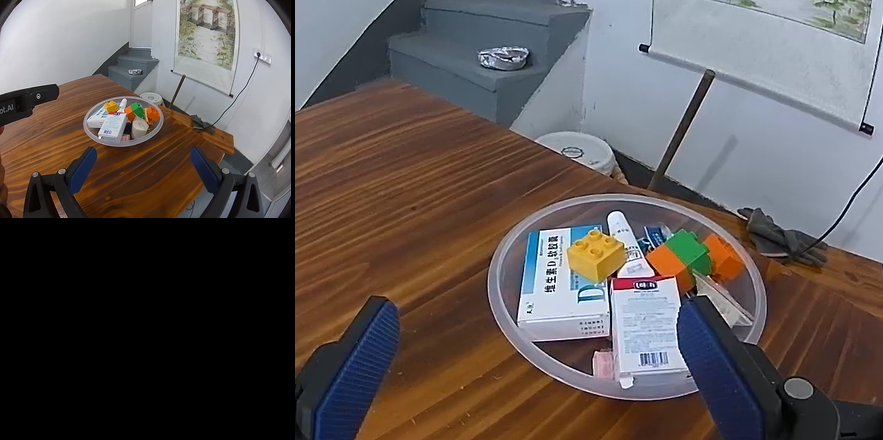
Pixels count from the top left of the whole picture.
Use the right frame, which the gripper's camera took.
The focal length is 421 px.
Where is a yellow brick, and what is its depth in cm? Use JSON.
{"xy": [594, 254], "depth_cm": 29.8}
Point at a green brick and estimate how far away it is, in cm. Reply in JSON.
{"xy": [687, 249], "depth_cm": 30.4}
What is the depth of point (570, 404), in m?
0.265
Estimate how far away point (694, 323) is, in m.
0.102
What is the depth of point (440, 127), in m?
0.649
